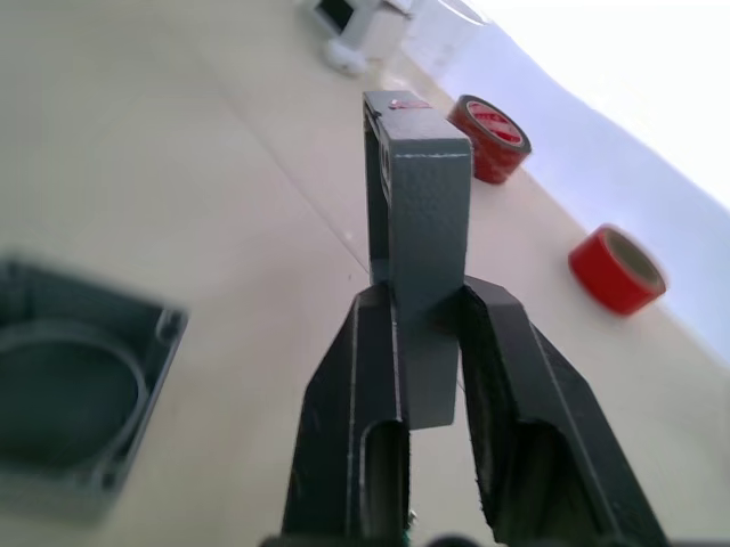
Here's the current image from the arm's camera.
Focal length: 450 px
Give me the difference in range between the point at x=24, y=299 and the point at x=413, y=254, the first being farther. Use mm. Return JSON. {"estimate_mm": 78}
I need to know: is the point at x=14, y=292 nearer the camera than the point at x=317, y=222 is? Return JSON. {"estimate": true}
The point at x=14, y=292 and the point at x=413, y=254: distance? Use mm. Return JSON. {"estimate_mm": 161}
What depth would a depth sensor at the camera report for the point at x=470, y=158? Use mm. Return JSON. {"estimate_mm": 82}
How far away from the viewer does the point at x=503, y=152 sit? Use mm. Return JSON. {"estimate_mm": 506}
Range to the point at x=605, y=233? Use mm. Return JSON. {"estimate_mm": 474}
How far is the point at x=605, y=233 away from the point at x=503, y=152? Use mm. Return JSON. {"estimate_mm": 141}
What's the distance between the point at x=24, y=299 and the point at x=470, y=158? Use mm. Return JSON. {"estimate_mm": 172}
